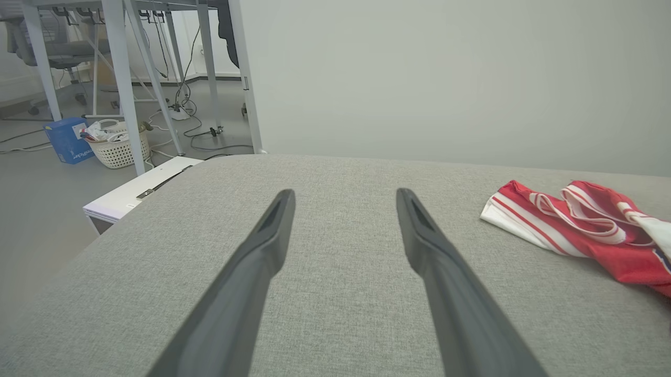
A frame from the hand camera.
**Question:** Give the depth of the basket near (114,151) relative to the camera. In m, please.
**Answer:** It's roughly 1.133 m from the lens.

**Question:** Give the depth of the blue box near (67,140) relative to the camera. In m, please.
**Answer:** It's roughly 1.161 m from the lens.

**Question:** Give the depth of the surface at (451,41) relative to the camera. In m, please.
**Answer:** It's roughly 0.549 m from the lens.

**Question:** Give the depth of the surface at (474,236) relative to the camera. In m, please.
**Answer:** It's roughly 0.287 m from the lens.

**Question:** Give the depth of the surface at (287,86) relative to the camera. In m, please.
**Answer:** It's roughly 0.665 m from the lens.

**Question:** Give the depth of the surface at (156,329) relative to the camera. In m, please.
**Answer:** It's roughly 0.206 m from the lens.

